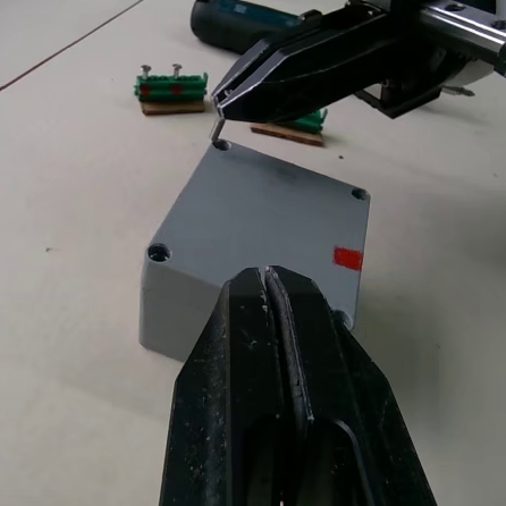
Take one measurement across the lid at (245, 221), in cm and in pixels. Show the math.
Real size ~ 7.1 cm
Endpoints: (177, 198), (362, 262)
Apparent size = sqrt((362 - 177)**2 + (262 - 198)**2) = 196 px
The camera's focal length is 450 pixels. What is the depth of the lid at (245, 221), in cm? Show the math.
Depth = focal length * real size / apparent size = 450 * 7.1 / 196 = 16.3 cm
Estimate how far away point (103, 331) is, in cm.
18.6
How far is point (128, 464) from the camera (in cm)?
15.2
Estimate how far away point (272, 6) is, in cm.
41.3
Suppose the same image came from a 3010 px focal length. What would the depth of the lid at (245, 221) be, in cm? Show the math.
Depth = focal length * real size / apparent size = 3010 * 7.1 / 196 = 109.0 cm
